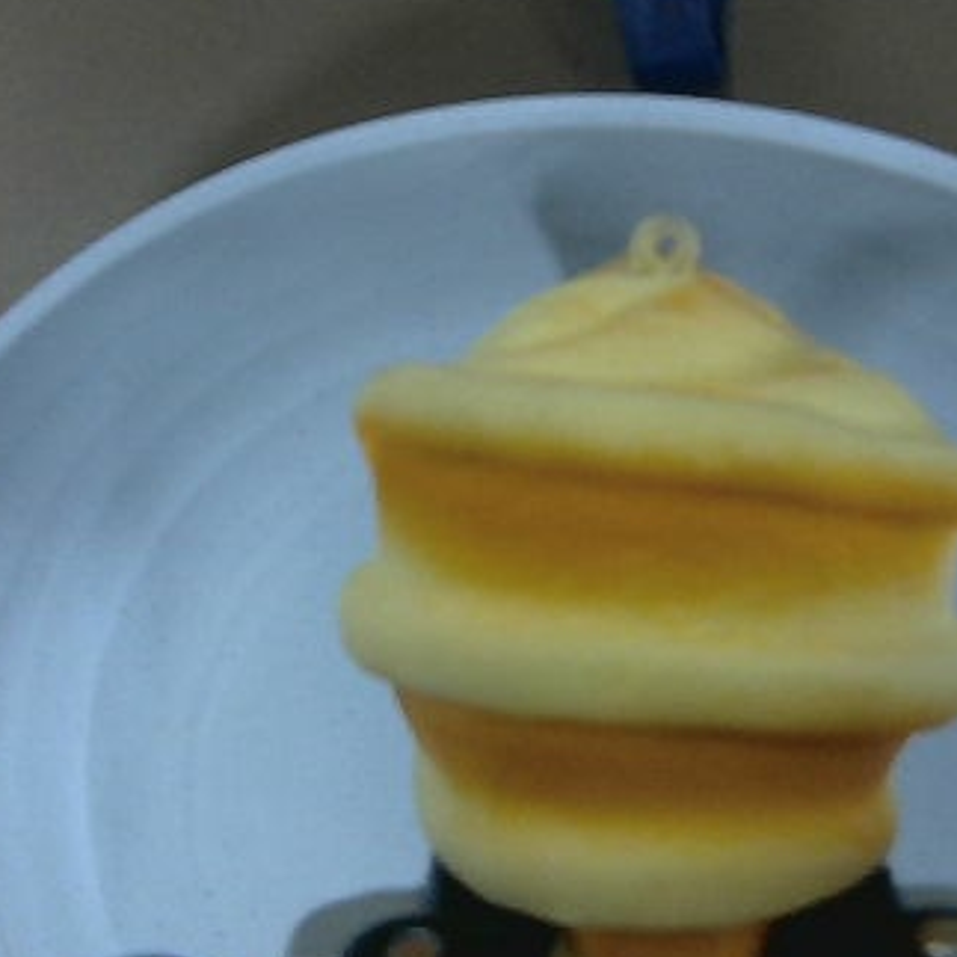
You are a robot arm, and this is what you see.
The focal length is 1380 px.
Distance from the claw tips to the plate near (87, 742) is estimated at 0.076 m.
